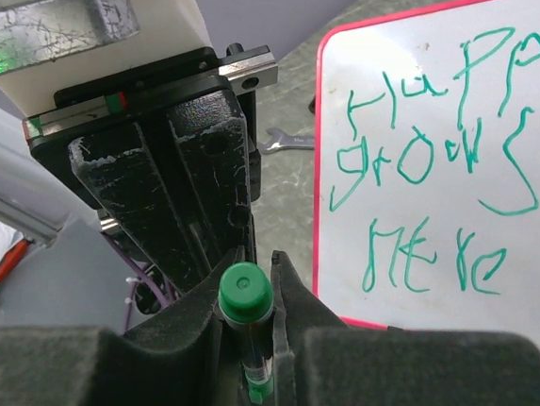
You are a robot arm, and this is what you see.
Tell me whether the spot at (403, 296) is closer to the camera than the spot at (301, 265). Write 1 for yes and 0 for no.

1

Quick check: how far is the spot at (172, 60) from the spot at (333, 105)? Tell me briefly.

28.2 centimeters or so.

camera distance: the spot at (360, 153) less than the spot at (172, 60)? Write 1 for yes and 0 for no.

0

